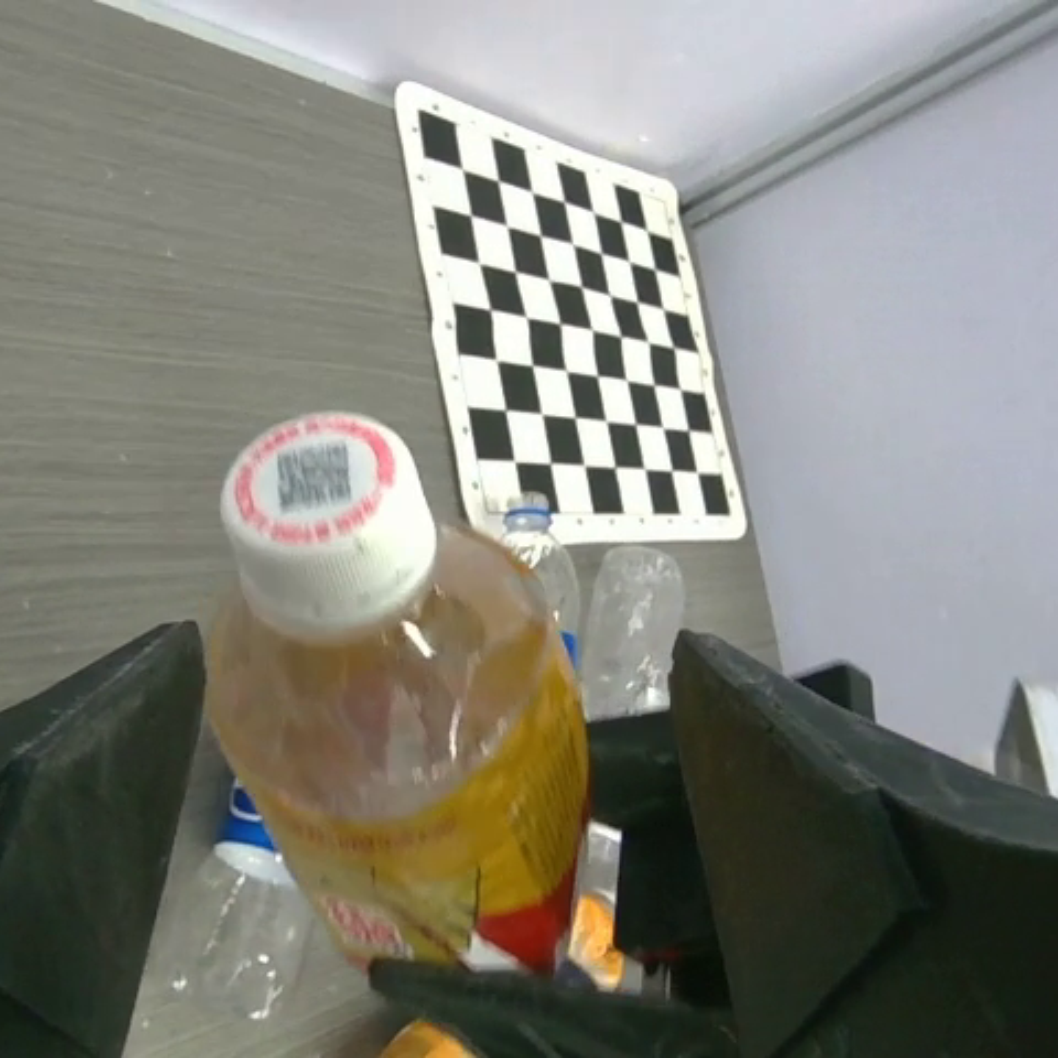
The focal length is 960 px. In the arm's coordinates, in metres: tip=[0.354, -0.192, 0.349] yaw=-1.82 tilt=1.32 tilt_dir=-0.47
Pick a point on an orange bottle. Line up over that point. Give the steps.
Orange bottle: at (393, 693)
Spot straight below the gripper: (395, 658)
Error right in the image ~ 0.002 m
Error up in the image ~ -0.005 m
Image right, in the arm's axes = (cos(yaw), sin(yaw)) = (cos(-1.82), sin(-1.82)) = (-0.247, -0.969)
Image up, in the arm's axes = (-sin(yaw), cos(yaw)) = (0.969, -0.247)
Move = error right * image right + error up * image up = 0.002 * (-0.247, -0.969) + (-0.005) * (0.969, -0.247) = (-0.005, -0.001) m
Target = tip + move = (0.354, -0.192) + (-0.005, -0.001) = (0.349, -0.193) m
Distance to move = sqrt((-0.005)**2 + (-0.001)**2) = 0.005 m
Lined up already (within 0.02 m)? 0.005 < 0.02, so yes
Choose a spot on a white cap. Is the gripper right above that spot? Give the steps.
White cap: at (329, 523)
Spot straight below the gripper: (395, 658)
Error right in the image ~ -0.023 m
Error up in the image ~ 0.014 m
Image right, in the arm's axes = (cos(yaw), sin(yaw)) = (cos(-1.82), sin(-1.82)) = (-0.247, -0.969)
Image up, in the arm's axes = (-sin(yaw), cos(yaw)) = (0.969, -0.247)
Move = error right * image right + error up * image up = -0.023 * (-0.247, -0.969) + 0.014 * (0.969, -0.247) = (0.019, 0.019) m
Target = tip + move = (0.354, -0.192) + (0.019, 0.019) = (0.373, -0.173) m
Distance to move = sqrt(0.019**2 + 0.019**2) = 0.027 m
Lined up (within 0.02 m)? 0.027 >= 0.02, so no
